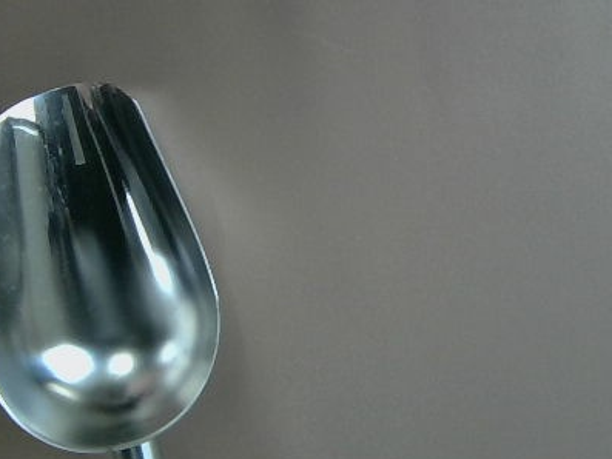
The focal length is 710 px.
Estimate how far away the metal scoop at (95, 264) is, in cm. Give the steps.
Real size ≈ 14.7 cm
Endpoints: (92, 86), (100, 450)
Apparent size = √((100 − 92)² + (450 − 86)²) = 364 px
Distance = focal length × real size ÷ apparent size = 710 × 14.7 ÷ 364 = 28.7 cm
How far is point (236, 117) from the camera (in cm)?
31.4
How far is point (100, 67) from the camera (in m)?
0.310
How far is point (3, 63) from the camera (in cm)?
30.9
